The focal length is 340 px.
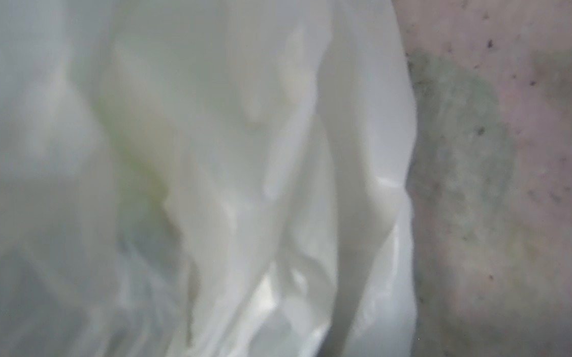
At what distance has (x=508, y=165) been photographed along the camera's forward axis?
9.2 cm

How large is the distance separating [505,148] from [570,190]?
17 millimetres

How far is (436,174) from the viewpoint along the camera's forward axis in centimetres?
9.5

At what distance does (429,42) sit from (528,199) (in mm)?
47

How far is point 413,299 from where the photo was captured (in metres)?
0.093

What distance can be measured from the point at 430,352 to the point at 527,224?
39 mm

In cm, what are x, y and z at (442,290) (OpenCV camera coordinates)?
(4.0, 2.6, 9.2)

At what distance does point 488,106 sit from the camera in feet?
0.310

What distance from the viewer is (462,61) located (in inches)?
3.82

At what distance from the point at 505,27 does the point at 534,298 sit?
0.218 feet

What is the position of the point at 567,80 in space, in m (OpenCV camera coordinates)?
(0.072, -0.024, 0.091)

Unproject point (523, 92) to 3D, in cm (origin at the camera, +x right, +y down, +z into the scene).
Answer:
(6.3, -2.2, 9.3)

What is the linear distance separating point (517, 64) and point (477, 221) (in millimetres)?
41

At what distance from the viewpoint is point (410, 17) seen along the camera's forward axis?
3.99 inches

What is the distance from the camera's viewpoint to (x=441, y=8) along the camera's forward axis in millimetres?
100

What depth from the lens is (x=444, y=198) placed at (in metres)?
0.094

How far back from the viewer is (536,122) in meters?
0.092

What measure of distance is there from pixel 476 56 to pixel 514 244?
1.88 inches
